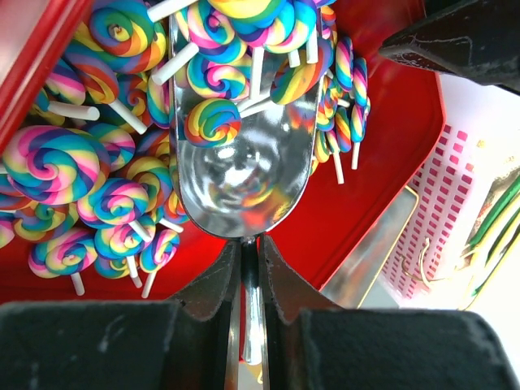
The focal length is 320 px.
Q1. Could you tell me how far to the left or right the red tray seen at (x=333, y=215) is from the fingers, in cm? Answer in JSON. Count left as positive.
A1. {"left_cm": -5.6}

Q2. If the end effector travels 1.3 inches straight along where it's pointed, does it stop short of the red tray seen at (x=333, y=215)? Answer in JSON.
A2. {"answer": true}

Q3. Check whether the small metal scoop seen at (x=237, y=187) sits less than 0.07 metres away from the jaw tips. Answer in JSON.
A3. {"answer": true}

